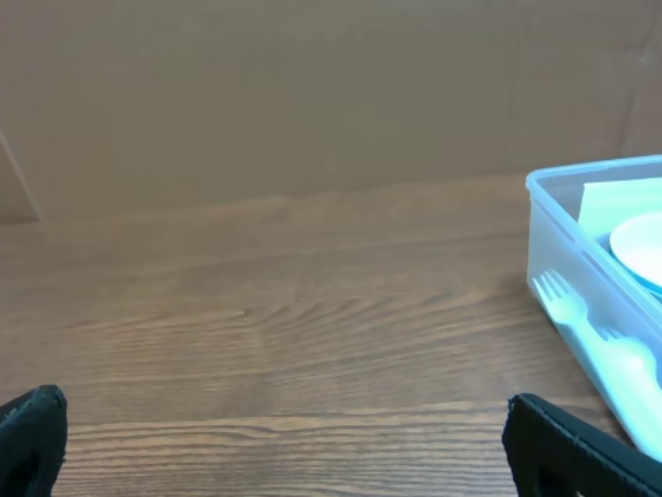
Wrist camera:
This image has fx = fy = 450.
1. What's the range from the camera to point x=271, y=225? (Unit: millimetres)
It's 546 mm away.
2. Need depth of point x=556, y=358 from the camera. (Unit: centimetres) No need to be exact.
Approximately 33 cm.
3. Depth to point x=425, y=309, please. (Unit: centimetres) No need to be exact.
The depth is 39 cm.
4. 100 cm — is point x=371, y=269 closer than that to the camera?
Yes
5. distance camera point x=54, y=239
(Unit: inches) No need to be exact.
Its depth is about 22 in.
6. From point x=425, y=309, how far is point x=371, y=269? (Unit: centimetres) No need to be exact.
I'd say 8 cm.
